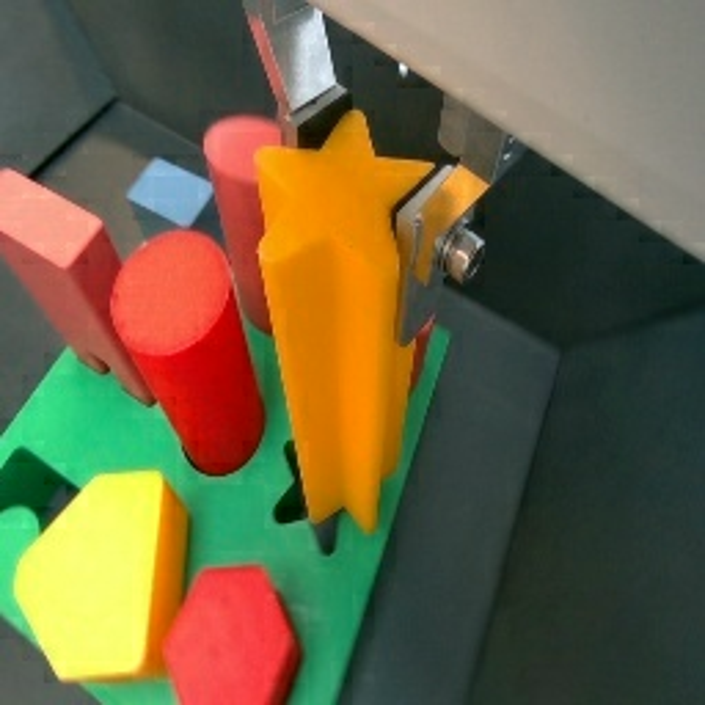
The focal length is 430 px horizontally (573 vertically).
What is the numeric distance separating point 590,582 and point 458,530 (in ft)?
0.265

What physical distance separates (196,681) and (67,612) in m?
0.060

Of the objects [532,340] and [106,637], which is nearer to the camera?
[106,637]

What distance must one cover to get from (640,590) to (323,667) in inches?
6.44

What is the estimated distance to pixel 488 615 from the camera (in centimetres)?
27.0

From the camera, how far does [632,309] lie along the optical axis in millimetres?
302

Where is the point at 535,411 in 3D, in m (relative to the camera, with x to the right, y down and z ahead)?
(0.146, 0.034, 0.326)

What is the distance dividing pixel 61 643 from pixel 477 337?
0.303 meters

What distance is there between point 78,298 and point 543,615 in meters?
0.276

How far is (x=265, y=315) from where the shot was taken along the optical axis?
278 mm

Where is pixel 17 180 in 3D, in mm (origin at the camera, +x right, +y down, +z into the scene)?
(-157, -62, 205)

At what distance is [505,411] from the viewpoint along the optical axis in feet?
1.070

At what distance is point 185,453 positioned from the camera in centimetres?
26.0

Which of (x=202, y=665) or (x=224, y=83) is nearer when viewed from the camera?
(x=202, y=665)

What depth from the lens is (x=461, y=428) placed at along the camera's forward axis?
32.0 centimetres

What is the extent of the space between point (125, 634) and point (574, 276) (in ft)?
1.043

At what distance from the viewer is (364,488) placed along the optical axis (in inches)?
7.87

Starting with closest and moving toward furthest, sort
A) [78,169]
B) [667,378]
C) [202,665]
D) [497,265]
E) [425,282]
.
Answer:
[425,282] → [202,665] → [667,378] → [497,265] → [78,169]

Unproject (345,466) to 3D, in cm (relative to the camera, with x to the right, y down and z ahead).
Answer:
(0.0, 4.0, 20.0)

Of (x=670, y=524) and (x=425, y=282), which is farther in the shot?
(x=670, y=524)

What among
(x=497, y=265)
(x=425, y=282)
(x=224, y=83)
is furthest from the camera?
(x=224, y=83)

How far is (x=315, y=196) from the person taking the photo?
0.438 ft

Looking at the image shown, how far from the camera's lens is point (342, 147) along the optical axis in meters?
0.149
